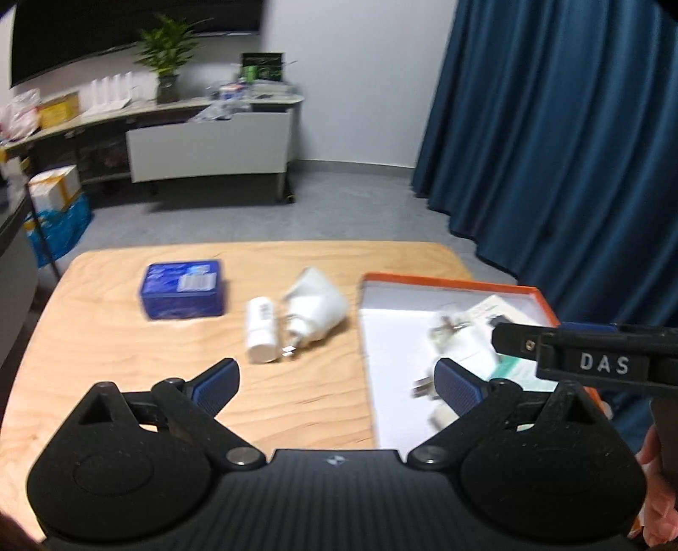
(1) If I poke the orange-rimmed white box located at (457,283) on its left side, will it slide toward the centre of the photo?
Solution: No.
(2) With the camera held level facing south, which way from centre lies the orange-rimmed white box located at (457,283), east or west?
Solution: West.
